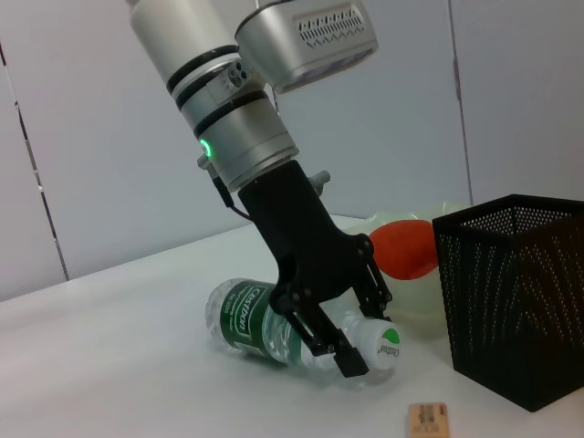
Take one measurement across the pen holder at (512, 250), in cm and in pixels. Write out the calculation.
Actual size ≈ 13.6 cm
Edge pixels: (508, 196), (508, 399)
Apparent size = 399 - 196 = 203 px
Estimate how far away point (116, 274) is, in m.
0.822
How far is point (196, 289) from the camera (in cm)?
68.0
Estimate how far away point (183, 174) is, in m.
0.924
